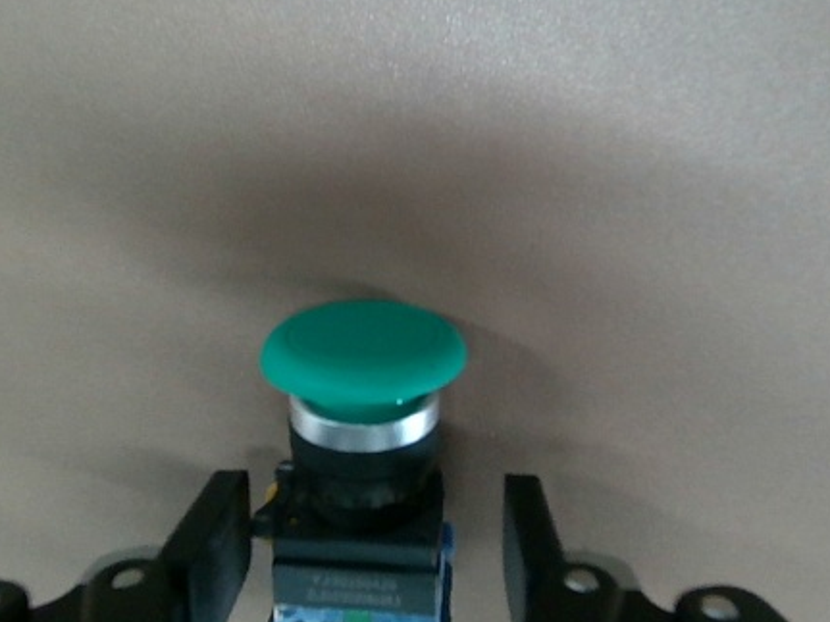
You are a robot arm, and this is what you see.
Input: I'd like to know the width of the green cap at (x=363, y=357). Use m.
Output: 0.036 m
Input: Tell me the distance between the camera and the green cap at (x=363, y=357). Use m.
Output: 0.133 m
